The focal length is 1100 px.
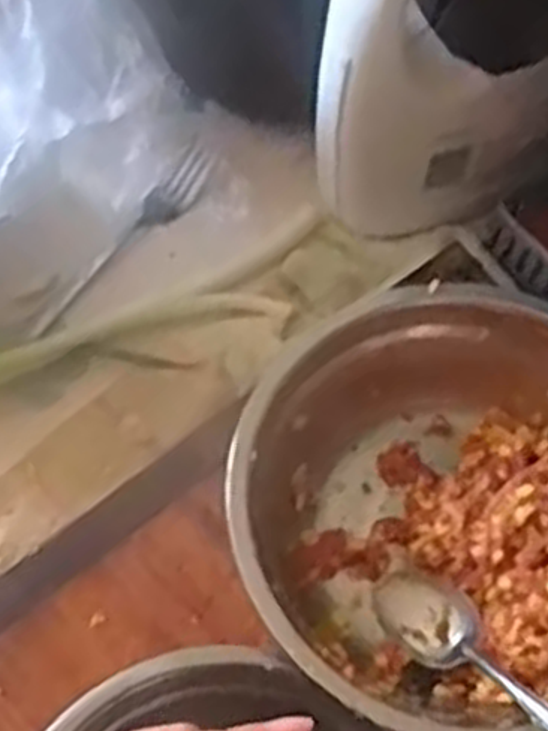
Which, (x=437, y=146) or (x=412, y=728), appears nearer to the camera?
(x=412, y=728)

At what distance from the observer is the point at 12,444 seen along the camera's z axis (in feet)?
1.927

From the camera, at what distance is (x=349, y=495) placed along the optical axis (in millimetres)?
539

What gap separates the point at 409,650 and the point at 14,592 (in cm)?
18.5

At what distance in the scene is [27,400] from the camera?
60.1cm

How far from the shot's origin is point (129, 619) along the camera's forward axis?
1.669 ft

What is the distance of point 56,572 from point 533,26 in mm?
348

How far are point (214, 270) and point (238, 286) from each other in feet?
0.057

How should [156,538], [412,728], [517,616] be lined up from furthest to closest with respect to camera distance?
[156,538] → [517,616] → [412,728]

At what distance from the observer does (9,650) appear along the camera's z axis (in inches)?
19.56

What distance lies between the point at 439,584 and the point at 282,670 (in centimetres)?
9.2

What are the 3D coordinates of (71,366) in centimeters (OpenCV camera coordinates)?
(-11.2, 0.1, 61.0)

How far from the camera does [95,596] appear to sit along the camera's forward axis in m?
0.512

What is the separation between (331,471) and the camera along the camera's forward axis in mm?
537

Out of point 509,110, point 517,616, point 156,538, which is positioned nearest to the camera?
point 517,616

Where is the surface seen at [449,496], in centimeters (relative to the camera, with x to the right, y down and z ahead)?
(8.2, 6.2, 51.3)

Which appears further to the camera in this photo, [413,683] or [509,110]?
[509,110]

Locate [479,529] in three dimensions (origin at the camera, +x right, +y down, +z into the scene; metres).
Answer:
(0.092, 0.074, 0.491)

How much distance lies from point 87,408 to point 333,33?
23.0cm

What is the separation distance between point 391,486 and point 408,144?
182 mm

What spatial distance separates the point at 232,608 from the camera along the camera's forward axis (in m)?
0.515

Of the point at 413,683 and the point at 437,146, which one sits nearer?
the point at 413,683

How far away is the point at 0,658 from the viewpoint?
49.6 cm
